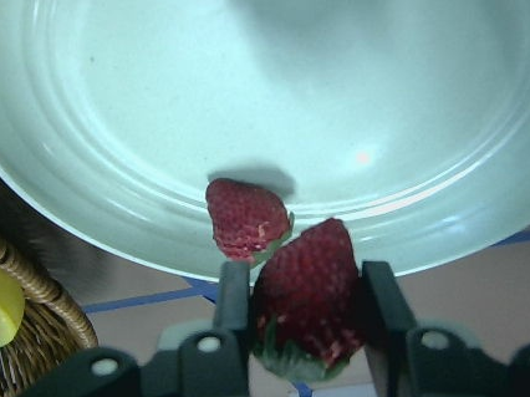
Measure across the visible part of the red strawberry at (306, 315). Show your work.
True size ~ 3.6 cm
Edges: (302, 234), (310, 381)
Size in the image = sqrt((310 - 302)**2 + (381 - 234)**2) = 147 px
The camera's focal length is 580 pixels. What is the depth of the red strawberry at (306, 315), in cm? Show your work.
Distance = focal length * true size / size in the image = 580 * 3.6 / 147 = 14.2 cm
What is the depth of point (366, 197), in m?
0.23
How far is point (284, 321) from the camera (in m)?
0.13
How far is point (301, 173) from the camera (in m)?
0.22
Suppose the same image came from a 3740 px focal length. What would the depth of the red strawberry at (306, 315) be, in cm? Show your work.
Distance = focal length * true size / size in the image = 3740 * 3.6 / 147 = 91.6 cm
